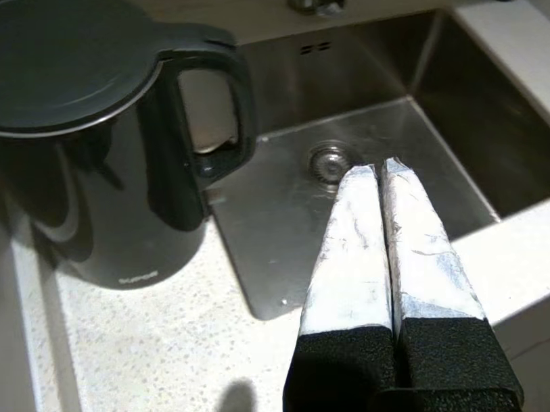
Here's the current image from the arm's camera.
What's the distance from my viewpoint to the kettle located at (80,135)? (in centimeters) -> 27 centimeters
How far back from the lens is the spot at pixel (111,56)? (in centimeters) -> 29 centimeters
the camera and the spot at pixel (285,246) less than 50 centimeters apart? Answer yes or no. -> No
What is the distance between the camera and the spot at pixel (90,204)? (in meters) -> 0.32 meters
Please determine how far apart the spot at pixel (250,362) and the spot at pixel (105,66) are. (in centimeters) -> 28 centimeters
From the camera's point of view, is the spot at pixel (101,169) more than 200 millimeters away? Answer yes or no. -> Yes
